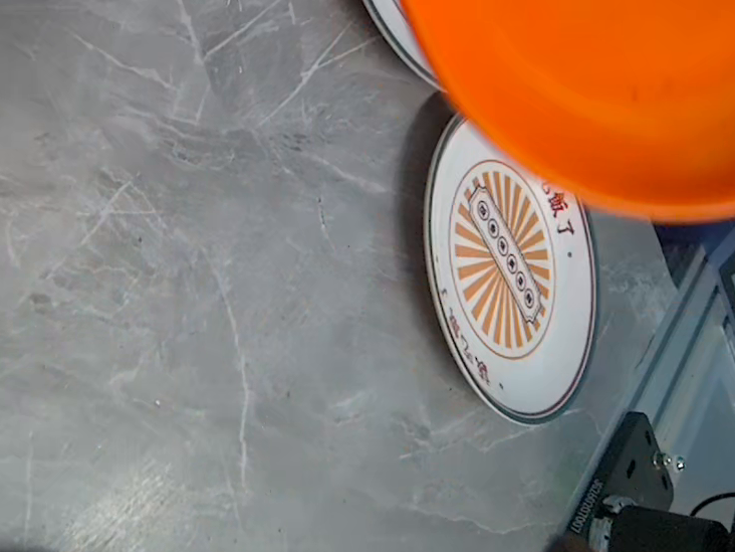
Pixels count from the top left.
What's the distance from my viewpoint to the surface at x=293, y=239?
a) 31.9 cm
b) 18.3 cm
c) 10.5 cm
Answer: a)
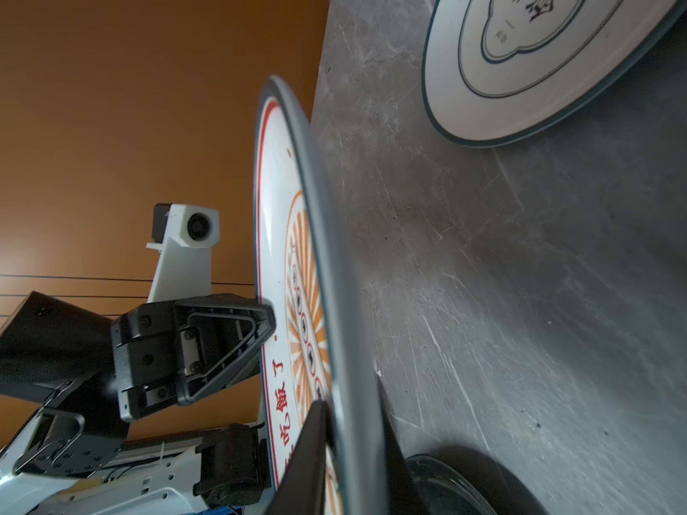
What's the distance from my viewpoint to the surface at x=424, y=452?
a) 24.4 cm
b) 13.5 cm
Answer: a)
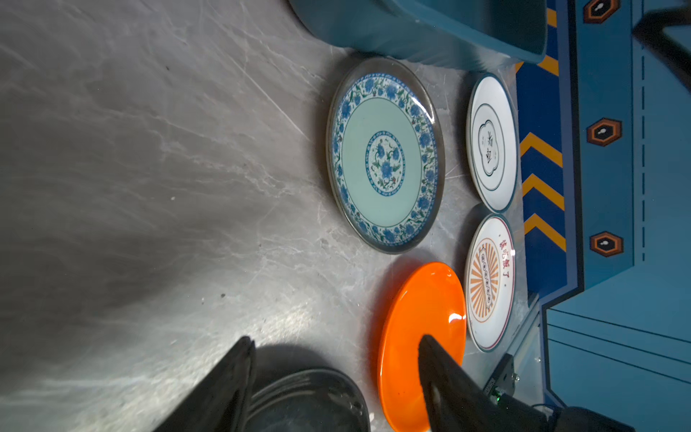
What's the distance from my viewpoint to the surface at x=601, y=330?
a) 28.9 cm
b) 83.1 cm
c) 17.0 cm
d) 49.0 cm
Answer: d)
